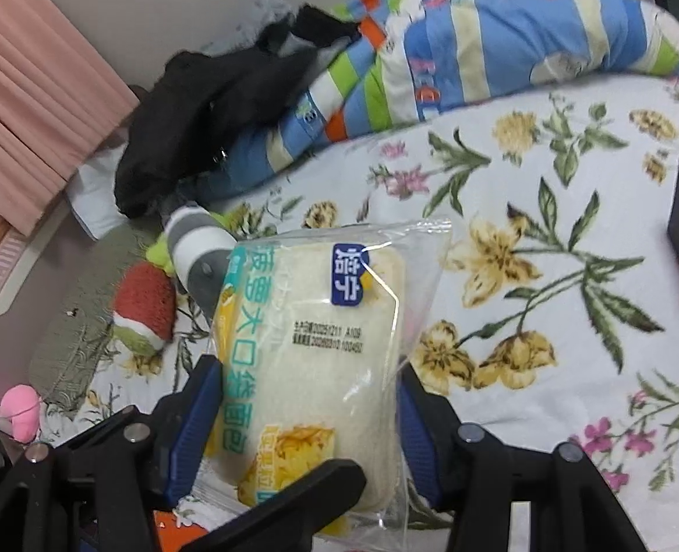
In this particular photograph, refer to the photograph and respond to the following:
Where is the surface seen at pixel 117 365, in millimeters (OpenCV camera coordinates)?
(-471, 195, 642)

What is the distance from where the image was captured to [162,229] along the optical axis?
91.6 cm

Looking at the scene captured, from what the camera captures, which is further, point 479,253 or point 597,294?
point 479,253

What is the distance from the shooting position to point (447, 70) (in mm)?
545

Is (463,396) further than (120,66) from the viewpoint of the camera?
No

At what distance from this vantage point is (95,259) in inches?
36.80

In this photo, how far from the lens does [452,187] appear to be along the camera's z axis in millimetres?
480

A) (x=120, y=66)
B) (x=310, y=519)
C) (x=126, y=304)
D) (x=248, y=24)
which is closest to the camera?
(x=310, y=519)

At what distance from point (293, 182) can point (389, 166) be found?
0.765 ft

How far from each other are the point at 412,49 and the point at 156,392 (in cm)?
75.0

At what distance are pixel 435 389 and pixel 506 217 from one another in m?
0.226

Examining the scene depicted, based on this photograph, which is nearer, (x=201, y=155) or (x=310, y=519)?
(x=310, y=519)

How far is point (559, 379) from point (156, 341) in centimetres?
59.0

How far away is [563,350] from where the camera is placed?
283mm

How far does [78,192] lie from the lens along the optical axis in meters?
0.975

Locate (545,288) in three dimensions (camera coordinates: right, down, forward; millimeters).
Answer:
(215, 14, 329)

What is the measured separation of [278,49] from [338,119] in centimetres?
26.3

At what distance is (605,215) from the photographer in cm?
32.8

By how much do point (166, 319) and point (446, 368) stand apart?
490mm

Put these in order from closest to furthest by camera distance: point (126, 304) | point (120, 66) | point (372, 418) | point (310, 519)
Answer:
point (310, 519) < point (372, 418) < point (126, 304) < point (120, 66)

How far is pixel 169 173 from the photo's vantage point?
0.605m

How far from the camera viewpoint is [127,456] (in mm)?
61

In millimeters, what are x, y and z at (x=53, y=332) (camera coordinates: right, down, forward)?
(-825, 171, 789)
